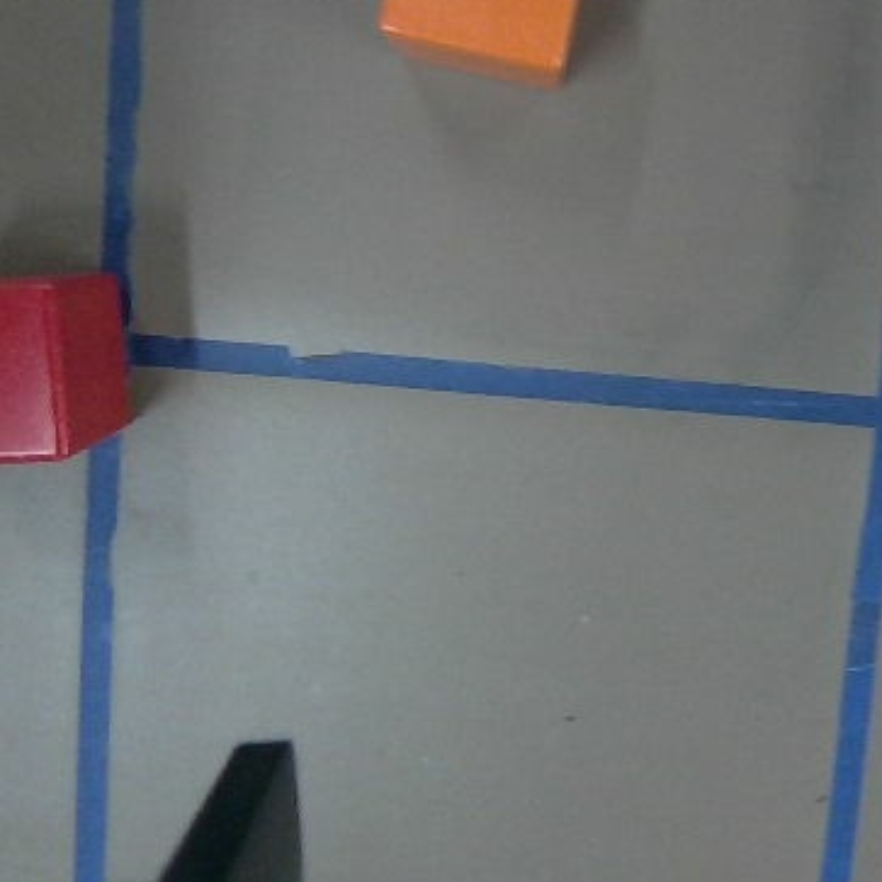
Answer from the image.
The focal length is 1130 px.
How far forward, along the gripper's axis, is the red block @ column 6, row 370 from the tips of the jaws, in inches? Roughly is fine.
6in or so.
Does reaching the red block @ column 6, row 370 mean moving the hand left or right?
Should be left.
